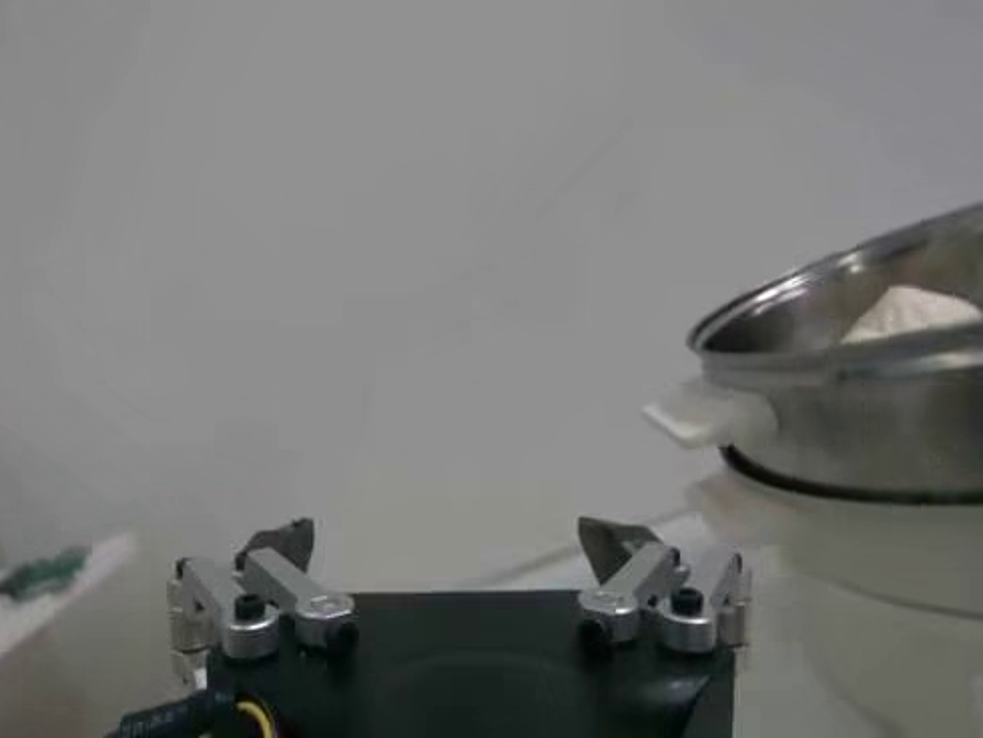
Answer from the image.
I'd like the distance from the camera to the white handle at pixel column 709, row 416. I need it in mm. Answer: ~334mm
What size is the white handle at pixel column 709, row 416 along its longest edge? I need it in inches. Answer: ~2.6in
